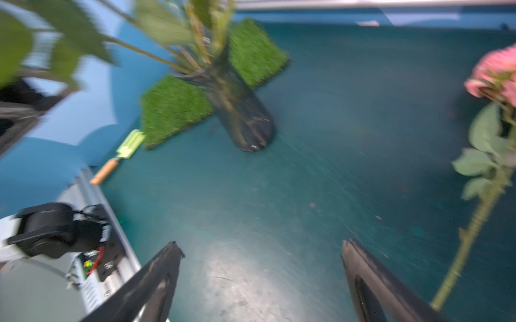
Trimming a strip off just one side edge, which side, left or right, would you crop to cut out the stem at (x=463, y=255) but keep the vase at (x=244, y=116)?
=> right
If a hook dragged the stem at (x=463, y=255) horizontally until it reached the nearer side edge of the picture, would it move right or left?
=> right
